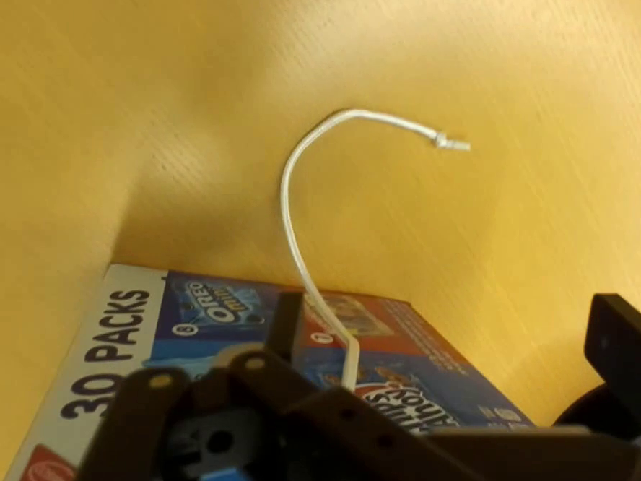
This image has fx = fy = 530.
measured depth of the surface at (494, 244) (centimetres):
43.7
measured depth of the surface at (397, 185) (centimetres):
40.5
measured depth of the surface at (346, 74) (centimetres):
37.1
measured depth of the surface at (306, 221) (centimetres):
40.3
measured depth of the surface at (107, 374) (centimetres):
25.2
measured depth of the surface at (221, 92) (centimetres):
36.3
